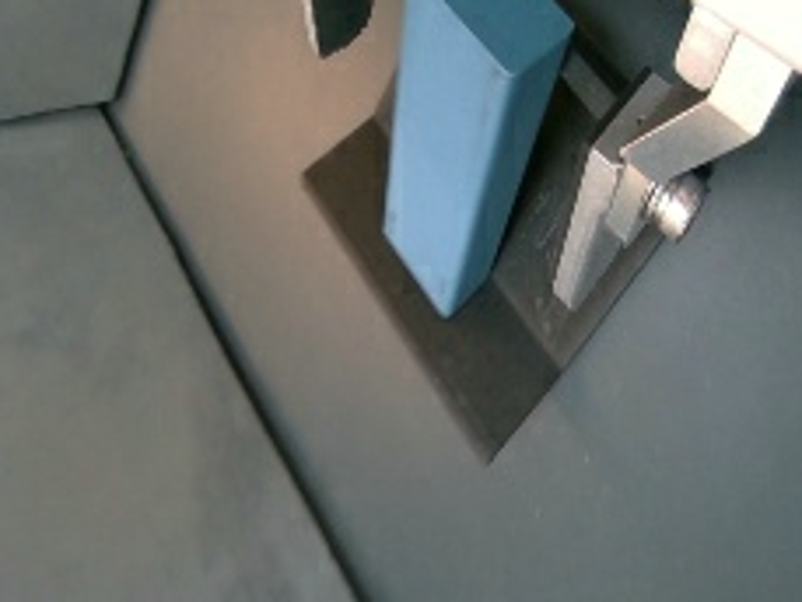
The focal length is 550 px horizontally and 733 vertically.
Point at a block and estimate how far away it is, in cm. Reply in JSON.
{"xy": [485, 47], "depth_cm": 13.5}
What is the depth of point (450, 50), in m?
0.146
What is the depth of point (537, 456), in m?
0.229
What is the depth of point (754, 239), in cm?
18.1
